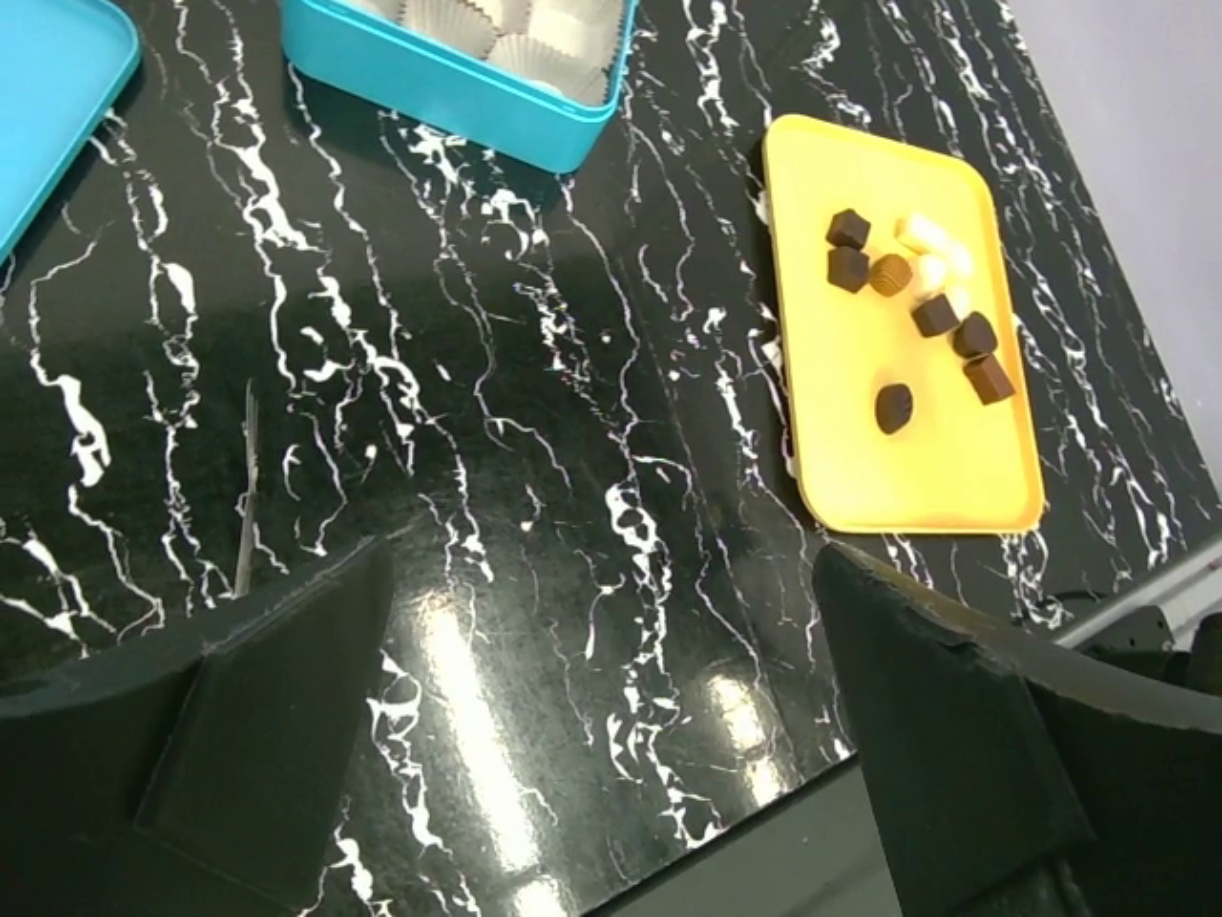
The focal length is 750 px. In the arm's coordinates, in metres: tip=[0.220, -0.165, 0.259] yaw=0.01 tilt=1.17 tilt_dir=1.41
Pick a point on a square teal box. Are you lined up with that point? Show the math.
Square teal box: at (449, 86)
Spot straight below the gripper: (413, 625)
Error right in the image: about -0.012 m (measured parallel to the ground, though from here the point appears right of the landing spot)
Error up in the image: about 0.286 m
Image right, in the arm's axes = (cos(yaw), sin(yaw)) = (cos(0.01), sin(0.01)) = (1.000, 0.010)
Image up, in the arm's axes = (-sin(yaw), cos(yaw)) = (-0.010, 1.000)
Move = error right * image right + error up * image up = -0.012 * (1.000, 0.010) + 0.286 * (-0.010, 1.000) = (-0.015, 0.286) m
Target = tip + move = (0.220, -0.165) + (-0.015, 0.286) = (0.205, 0.121) m
Distance to move = sqrt((-0.015)^2 + 0.286^2) = 0.286 m
Lined up (within 0.02 m)? 0.286 >= 0.02, so no
